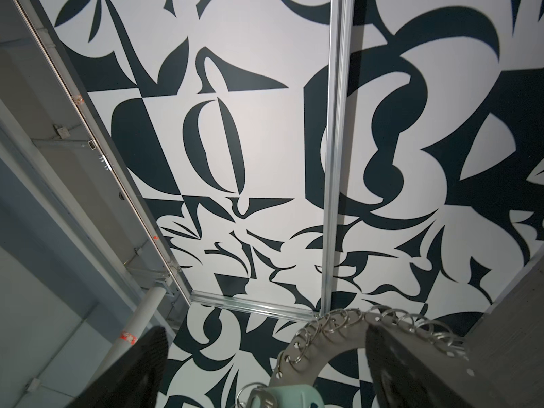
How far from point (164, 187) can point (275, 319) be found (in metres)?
0.591

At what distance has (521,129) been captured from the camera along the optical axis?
0.376m

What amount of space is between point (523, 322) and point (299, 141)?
584 millimetres

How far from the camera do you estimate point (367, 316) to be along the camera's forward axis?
0.175m

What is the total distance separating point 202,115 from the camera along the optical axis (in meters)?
0.474

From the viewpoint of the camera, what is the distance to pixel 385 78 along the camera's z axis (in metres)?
0.377

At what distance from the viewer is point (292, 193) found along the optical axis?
1.797 ft

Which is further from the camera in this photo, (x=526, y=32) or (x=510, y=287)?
(x=510, y=287)

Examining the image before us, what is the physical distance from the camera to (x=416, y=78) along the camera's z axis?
1.210ft

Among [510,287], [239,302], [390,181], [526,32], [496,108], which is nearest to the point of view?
[526,32]

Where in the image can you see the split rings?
(335, 323)

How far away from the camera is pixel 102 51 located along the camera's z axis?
0.436 m

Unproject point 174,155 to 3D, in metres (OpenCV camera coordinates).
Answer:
(-0.237, -0.109, 0.550)

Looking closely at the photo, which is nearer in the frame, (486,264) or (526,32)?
(526,32)

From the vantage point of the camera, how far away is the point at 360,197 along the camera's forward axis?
20.40 inches

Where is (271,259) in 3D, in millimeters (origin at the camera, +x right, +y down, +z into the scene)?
(-4, 162, 709)

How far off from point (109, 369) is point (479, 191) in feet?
1.954

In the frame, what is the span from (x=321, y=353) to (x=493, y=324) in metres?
0.677
